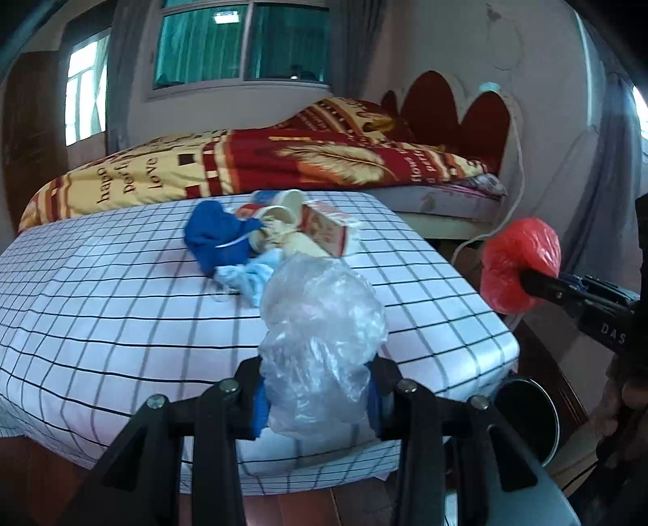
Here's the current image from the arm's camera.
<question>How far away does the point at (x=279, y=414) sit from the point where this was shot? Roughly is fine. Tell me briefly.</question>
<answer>Roughly 90 mm.</answer>
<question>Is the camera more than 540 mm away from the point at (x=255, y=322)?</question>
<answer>No</answer>
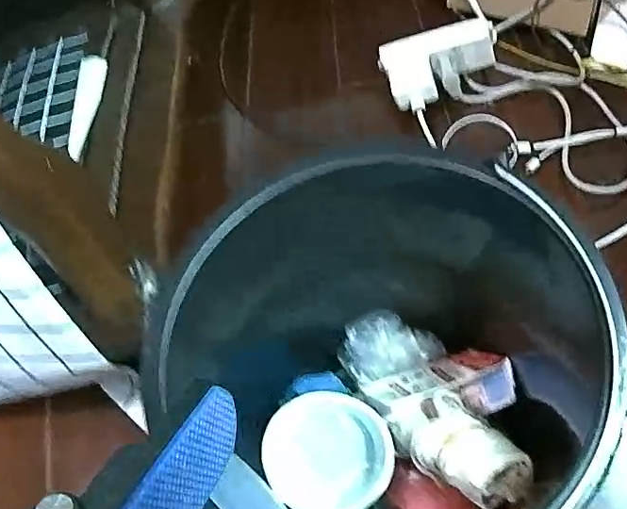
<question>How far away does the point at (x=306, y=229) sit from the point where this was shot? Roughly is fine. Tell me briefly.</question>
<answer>Roughly 369 mm.</answer>
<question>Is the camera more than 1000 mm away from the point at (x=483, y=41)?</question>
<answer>No</answer>
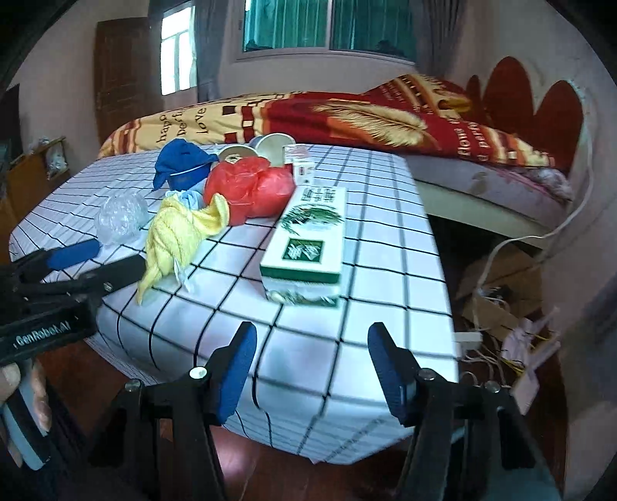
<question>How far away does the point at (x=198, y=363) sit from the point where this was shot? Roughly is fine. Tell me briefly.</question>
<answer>Roughly 141 mm.</answer>
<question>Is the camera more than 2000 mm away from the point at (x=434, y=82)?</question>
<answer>No</answer>
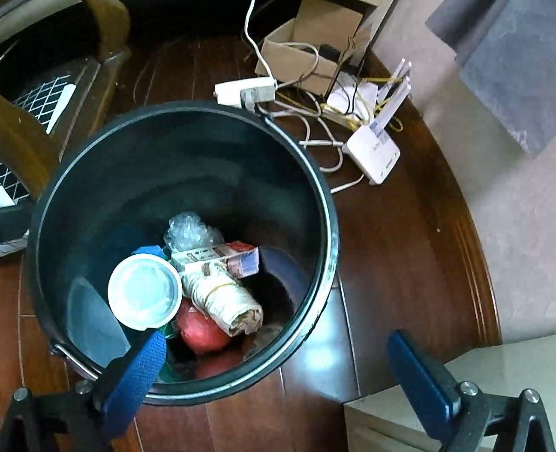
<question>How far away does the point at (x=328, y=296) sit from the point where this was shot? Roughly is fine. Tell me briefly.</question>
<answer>Roughly 167 mm.</answer>
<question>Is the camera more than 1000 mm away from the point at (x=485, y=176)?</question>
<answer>No</answer>
